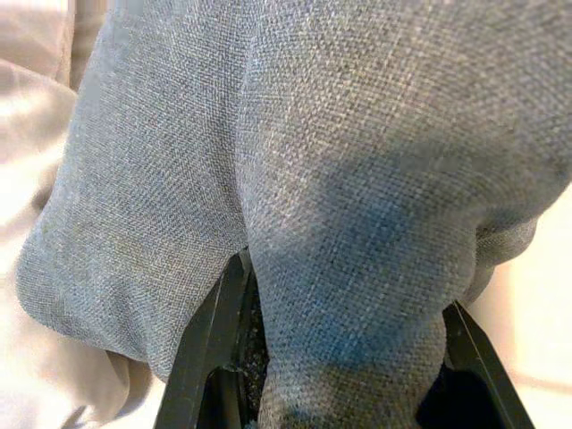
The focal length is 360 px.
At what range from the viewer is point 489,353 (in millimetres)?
66

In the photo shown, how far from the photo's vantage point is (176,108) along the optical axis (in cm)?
9.7

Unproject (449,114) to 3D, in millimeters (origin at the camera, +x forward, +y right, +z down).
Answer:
(57, 26, -15)

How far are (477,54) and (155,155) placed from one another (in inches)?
3.13

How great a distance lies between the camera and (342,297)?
2.41 inches

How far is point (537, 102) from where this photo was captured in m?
0.056

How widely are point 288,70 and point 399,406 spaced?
0.062 metres

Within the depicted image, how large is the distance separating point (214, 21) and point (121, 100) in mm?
37

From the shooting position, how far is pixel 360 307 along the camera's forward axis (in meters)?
0.061

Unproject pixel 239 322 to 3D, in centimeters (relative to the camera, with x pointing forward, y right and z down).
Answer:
(7.0, -0.8, 2.1)

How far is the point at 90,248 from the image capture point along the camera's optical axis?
111mm

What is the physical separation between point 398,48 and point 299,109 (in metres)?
0.018

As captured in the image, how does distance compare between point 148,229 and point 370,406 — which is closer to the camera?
point 370,406

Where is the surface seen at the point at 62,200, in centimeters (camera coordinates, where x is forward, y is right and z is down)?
(11.7, -7.1, -0.4)

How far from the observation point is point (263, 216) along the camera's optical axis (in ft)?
0.220

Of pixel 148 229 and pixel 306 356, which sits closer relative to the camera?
pixel 306 356

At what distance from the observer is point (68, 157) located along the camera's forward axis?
11.6 centimetres

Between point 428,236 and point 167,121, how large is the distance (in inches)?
2.88

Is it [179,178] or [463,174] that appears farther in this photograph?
[179,178]

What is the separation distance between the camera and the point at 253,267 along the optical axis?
0.242ft

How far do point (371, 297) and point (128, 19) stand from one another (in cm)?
10.0
